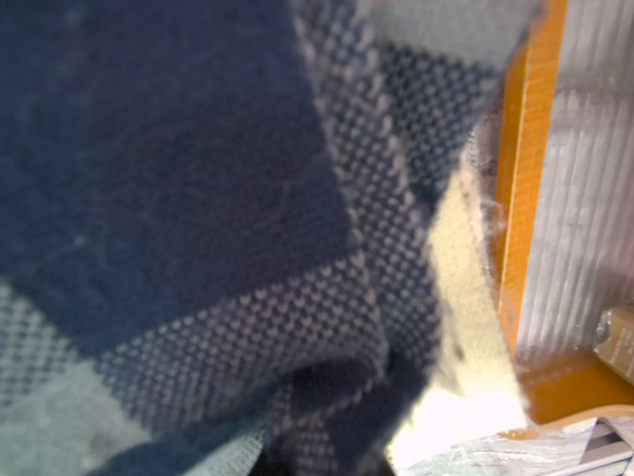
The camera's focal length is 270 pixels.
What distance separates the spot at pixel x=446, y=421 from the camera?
Maybe 11.1 cm.
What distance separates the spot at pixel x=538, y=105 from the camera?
Maybe 11.4 cm.
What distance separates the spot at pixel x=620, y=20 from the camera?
Maybe 12.5 cm.
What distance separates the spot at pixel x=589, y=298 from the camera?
Maybe 19.0 cm.
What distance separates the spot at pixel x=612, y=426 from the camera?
Maybe 30.9 cm.
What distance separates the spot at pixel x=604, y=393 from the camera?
Maybe 17.9 cm.
